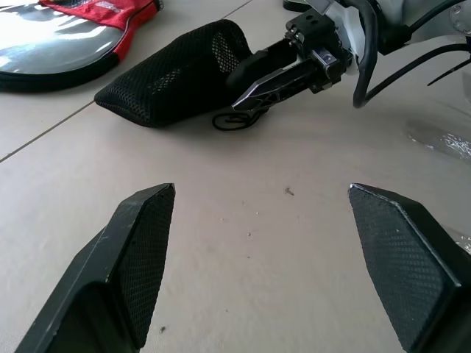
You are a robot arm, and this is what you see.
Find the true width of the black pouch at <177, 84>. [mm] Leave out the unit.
64

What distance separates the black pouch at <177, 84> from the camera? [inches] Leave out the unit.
9.7

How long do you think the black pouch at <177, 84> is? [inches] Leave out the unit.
5.4

